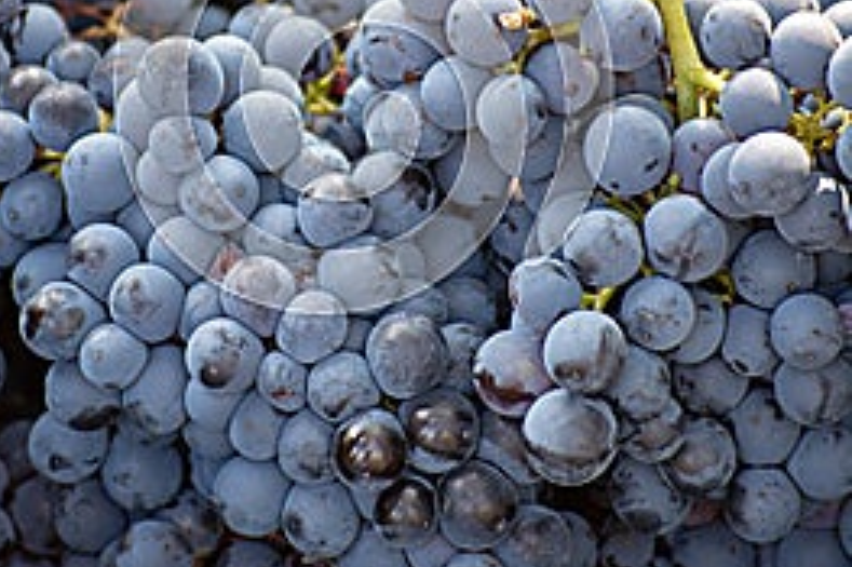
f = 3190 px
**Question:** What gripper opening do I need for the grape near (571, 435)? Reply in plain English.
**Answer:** For the grape near (571, 435), the width is 1.4 cm.

